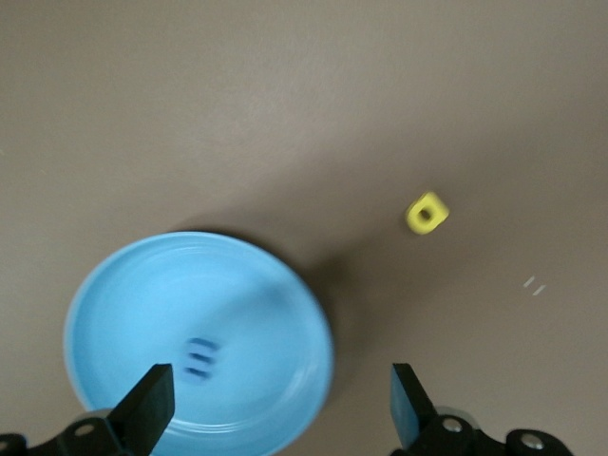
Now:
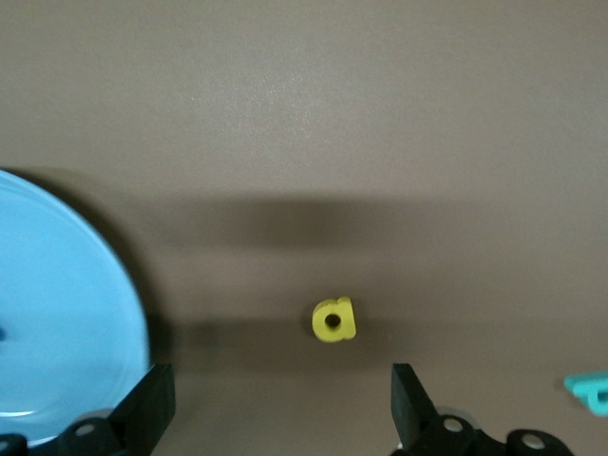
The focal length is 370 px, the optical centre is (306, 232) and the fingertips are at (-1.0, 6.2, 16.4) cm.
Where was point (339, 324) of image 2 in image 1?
[432, 214]
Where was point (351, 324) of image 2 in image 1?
[442, 208]
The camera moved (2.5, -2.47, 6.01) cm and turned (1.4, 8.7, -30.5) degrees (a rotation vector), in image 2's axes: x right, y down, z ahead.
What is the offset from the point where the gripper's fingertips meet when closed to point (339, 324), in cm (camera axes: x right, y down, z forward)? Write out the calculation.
Match in image 1: (432, 214)
Lens distortion: small
With the camera's turn undone = (432, 214) rotated by (-1.4, -8.7, 30.5) degrees = (364, 273)
Disparity in y = 273 − 324 = -51 px
Pixels from centre = 273 − 232 = 41 px
Depth = (focal length × move down − pixels from centre × move ahead) ÷ disparity = (370 × (-2.47) − 41 × 6.01) ÷ (-51) = (-913.9 − 246.41) ÷ (-51) = -1160.31 ÷ (-51) = 22.8 cm
Right of the camera = (x − centre x) × depth ÷ focal length = (339 − 306) × 22.8 ÷ 370 = 2.0 cm
Down from the camera = (y − centre y) × depth ÷ focal length = (324 − 232) × 22.8 ÷ 370 = 5.7 cm
From the fingertips = (right, down, depth) − fingertips = (2.0, 5.7, 22.8) − (-1.0, 6.2, 16.4) = (3.0, -0.5, 6.4) cm
Would the fingertips close on that exact spot? no
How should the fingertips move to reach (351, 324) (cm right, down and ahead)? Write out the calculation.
Match in image 1: (442, 208)
Lens distortion: small
With the camera's turn undone = (442, 208) rotated by (-1.4, -8.7, 30.5) degrees = (375, 273)
Disparity in y = 273 − 324 = -51 px
Pixels from centre = 273 − 232 = 41 px
Depth = (focal length × move down − pixels from centre × move ahead) ÷ disparity = (370 × (-2.47) − 41 × 6.01) ÷ (-51) = (-913.9 − 246.41) ÷ (-51) = -1160.31 ÷ (-51) = 22.8 cm
Right of the camera = (x − centre x) × depth ÷ focal length = (351 − 306) × 22.8 ÷ 370 = 2.8 cm
Down from the camera = (y − centre y) × depth ÷ focal length = (324 − 232) × 22.8 ÷ 370 = 5.7 cm
From the fingertips = (right, down, depth) − fingertips = (2.8, 5.7, 22.8) − (-1.0, 6.2, 16.4) = (3.8, -0.5, 6.4) cm
Would the fingertips close on that exact spot? no
